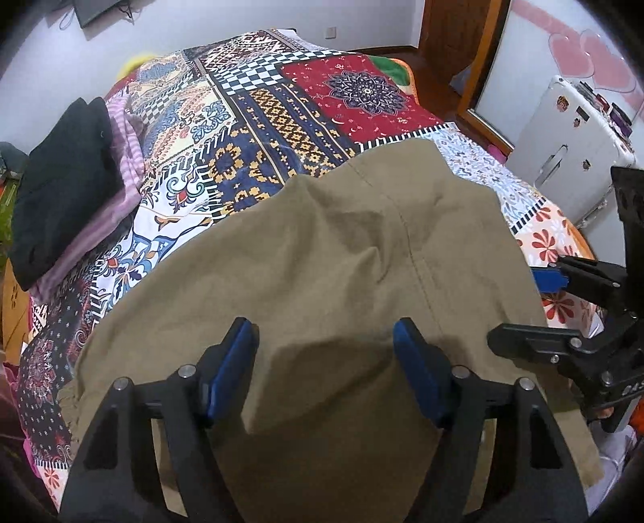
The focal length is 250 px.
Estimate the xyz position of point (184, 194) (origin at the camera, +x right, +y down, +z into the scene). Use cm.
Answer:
(-14.3, -6.8, 22.1)

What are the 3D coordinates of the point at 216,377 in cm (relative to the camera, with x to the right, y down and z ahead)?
(-3.6, 4.0, 7.1)

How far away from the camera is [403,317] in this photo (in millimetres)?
120

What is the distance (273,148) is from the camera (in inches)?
8.44

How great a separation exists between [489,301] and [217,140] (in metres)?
0.278

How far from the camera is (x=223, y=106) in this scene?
23.5cm

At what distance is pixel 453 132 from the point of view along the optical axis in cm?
26.4

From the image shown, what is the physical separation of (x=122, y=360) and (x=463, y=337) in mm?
198

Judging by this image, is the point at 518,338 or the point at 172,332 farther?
the point at 172,332

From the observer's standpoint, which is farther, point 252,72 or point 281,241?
point 252,72

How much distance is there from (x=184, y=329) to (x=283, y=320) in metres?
0.057

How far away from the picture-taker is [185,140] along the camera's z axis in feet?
0.755

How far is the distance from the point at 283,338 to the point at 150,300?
8.7 centimetres

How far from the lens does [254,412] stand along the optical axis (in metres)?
0.094

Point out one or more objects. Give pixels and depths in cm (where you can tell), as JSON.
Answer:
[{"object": "black garment", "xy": [65, 181]}, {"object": "patchwork bedspread", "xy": [282, 113], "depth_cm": 23.9}, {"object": "white cabinet", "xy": [564, 149]}]

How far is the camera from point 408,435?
0.295ft

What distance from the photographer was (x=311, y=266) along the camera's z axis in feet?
0.439

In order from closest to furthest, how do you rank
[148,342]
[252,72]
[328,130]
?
1. [148,342]
2. [328,130]
3. [252,72]
